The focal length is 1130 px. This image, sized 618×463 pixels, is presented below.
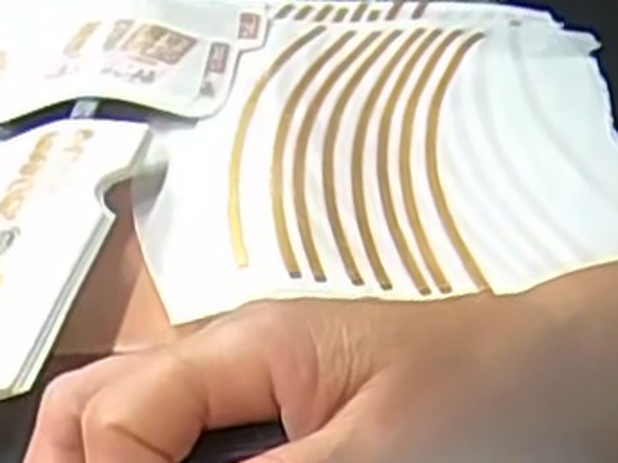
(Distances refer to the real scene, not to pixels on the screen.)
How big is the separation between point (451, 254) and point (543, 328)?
0.675 ft

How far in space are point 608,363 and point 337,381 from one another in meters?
0.076

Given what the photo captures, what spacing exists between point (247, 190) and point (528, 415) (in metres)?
0.287

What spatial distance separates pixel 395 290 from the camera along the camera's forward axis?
46.7 centimetres

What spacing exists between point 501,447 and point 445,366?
24 mm

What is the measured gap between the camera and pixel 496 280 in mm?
476

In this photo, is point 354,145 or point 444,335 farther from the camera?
point 354,145

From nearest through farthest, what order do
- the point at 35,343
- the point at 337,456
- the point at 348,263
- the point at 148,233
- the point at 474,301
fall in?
the point at 337,456 < the point at 474,301 < the point at 35,343 < the point at 348,263 < the point at 148,233

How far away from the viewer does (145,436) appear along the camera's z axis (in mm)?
251

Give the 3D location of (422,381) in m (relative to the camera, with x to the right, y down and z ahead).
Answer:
(0.025, 0.034, 0.251)

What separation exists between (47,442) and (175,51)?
0.380 metres

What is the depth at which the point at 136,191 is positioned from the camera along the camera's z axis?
53.4cm

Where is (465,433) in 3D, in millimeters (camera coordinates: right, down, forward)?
(35, 46, 252)

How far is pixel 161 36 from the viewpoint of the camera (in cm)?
63.3

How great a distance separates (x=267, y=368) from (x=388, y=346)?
0.090 feet

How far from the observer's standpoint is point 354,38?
647 mm

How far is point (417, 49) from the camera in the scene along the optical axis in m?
0.630

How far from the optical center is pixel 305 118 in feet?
1.844

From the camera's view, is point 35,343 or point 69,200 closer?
point 35,343

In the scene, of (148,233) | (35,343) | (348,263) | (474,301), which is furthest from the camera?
(148,233)

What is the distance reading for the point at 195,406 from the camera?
25.4cm

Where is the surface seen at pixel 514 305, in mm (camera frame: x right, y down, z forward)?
(52, 19, 283)

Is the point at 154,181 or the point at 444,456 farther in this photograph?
the point at 154,181
